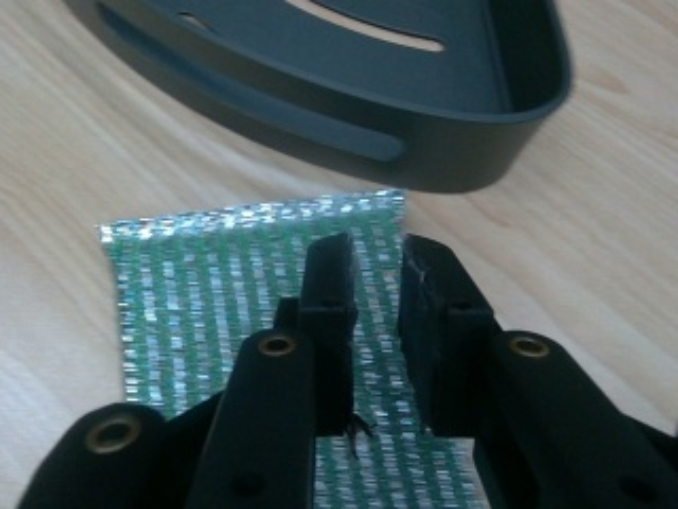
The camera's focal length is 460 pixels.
| pixel (246, 54) depth | 0.132 m |
| dark fan-shaped corner tray in view | yes |
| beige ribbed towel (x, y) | not in the image |
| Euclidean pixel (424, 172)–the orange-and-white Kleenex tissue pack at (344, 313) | not in frame |
